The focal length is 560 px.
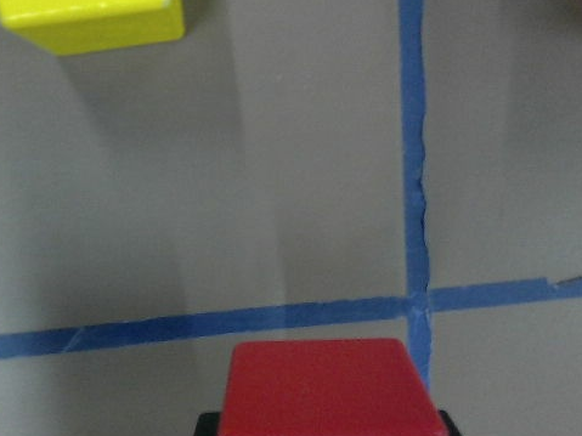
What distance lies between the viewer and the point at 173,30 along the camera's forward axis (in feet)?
0.65

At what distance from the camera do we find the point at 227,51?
214 mm

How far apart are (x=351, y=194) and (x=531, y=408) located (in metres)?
0.12

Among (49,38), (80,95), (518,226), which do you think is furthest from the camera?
(518,226)

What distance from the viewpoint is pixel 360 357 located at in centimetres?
15.0

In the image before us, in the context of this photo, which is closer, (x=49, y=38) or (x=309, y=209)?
(x=49, y=38)

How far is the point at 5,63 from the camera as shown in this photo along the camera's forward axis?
0.680 ft

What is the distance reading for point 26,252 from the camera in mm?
215

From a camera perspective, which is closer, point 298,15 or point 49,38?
point 49,38

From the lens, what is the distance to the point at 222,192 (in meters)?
0.22

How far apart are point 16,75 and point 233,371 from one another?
0.14m

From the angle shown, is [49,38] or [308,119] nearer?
[49,38]

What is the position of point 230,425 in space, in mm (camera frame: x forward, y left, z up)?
(123, 13, -46)

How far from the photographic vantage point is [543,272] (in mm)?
235

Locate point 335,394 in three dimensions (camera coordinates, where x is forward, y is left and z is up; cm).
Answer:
(13.3, -1.1, -4.2)

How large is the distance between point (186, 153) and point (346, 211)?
0.07 m

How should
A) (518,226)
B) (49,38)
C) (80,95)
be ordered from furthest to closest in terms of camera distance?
(518,226), (80,95), (49,38)

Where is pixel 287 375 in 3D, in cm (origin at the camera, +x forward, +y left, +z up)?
(14.2, 0.1, -4.0)

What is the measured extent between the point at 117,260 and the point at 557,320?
0.18 meters

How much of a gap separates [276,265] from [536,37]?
0.443 ft

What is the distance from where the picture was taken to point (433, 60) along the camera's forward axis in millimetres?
221

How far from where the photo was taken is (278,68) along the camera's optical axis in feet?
0.71

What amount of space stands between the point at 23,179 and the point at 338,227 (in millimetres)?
122
